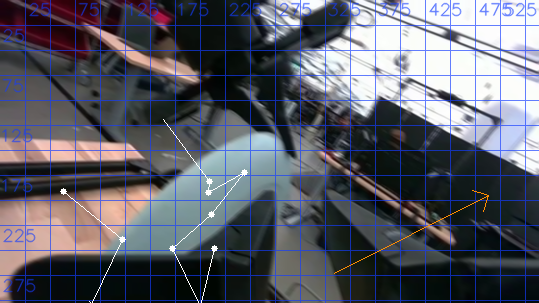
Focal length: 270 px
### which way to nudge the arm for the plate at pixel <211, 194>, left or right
left

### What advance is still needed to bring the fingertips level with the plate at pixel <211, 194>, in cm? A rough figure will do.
3

